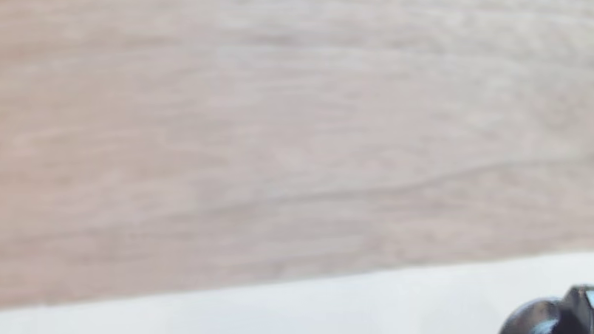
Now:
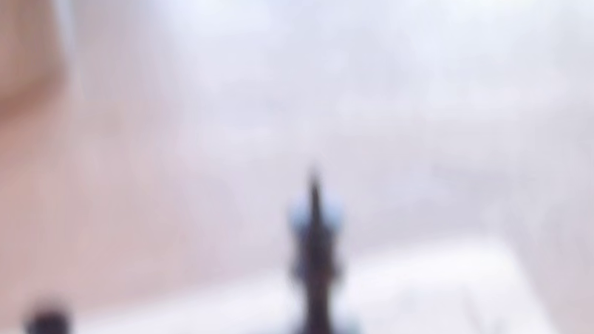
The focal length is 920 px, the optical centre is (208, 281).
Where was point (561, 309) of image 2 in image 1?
out of view
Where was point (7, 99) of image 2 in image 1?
out of view
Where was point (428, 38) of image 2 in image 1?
out of view
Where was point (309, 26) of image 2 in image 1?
out of view
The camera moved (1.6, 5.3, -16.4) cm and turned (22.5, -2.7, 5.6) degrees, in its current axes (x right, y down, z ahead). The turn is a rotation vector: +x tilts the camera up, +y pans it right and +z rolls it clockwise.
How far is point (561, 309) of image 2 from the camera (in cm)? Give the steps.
Match in image 1: out of view, so can't triangulate
Estimated depth ~ 28.4 cm
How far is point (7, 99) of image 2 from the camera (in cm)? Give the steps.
Match in image 1: out of view, so can't triangulate
Estimated depth ~ 41.3 cm
